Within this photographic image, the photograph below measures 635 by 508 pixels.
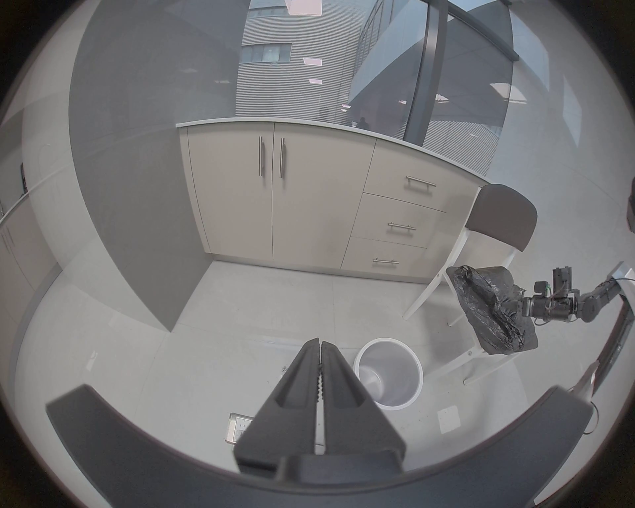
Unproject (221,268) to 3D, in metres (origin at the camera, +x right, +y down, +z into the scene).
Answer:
(-0.583, 0.093, 0.968)

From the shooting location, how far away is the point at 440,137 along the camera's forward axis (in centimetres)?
89.8

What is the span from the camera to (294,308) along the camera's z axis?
84.4 cm

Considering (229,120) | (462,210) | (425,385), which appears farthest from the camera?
(462,210)

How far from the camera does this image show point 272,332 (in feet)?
2.370

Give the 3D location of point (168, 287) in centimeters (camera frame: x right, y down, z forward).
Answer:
(-65.1, 14.8, 60.0)

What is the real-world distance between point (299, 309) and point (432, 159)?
91.2 cm

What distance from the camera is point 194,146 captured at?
53.6 cm

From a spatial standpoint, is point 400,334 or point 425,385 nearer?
point 425,385

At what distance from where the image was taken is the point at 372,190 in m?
0.665

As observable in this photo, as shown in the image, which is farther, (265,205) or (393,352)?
(265,205)

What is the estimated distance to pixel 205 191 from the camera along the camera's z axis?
0.664 meters

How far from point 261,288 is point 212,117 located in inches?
38.42

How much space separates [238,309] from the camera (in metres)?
0.783

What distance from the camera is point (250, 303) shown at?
824 millimetres

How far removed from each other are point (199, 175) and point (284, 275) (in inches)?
27.28

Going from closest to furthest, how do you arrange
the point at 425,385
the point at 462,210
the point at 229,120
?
the point at 229,120
the point at 425,385
the point at 462,210

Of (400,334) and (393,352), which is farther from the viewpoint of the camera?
(400,334)

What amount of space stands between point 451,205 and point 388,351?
71.9 centimetres

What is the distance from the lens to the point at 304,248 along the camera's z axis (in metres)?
0.869

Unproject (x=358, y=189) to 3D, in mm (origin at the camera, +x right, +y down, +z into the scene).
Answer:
(172, -264, 665)

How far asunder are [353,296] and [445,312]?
65.3cm

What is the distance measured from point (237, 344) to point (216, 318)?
0.581 ft
